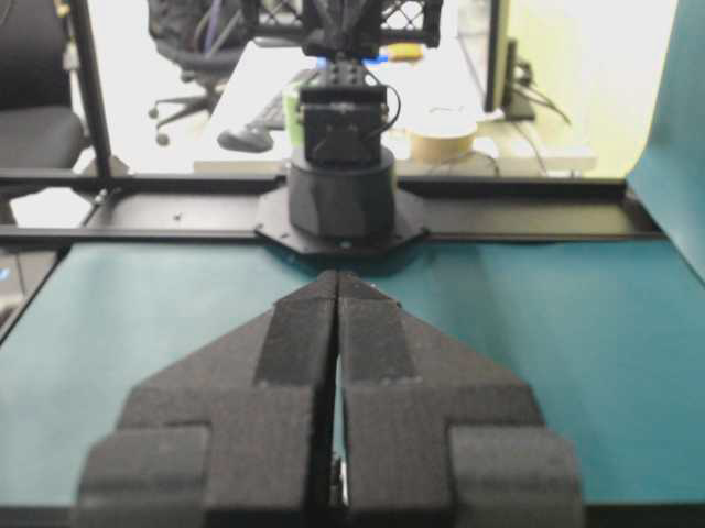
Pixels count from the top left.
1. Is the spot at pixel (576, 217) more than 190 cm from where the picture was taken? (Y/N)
N
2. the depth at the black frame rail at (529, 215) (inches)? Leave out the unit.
30.0
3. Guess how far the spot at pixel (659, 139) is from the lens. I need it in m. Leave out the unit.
0.717
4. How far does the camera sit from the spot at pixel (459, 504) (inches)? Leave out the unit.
3.0
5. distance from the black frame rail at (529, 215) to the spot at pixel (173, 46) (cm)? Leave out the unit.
239.1
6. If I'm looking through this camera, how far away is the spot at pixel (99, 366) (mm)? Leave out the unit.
535
